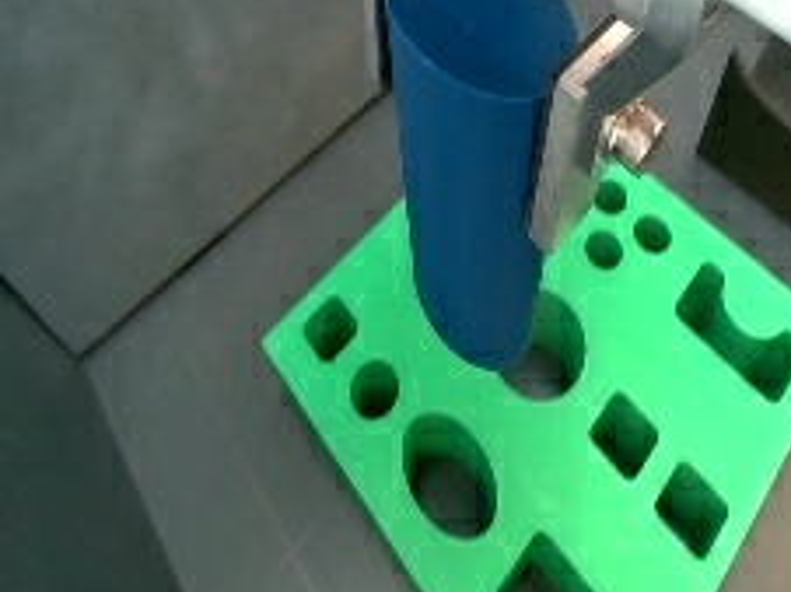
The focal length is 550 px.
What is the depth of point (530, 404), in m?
0.29
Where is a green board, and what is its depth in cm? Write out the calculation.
Location: (617, 499)
Edge pixels: (409, 572), (720, 235)
Size in pixels = √((720 − 409)² + (572 − 235)²) = 459 px
Physical size ≈ 23.0 cm
Depth = focal length × physical size ÷ size in pixels = 550 × 23.0 ÷ 459 = 27.6 cm
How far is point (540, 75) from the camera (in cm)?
12.6
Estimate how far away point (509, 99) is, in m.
0.12
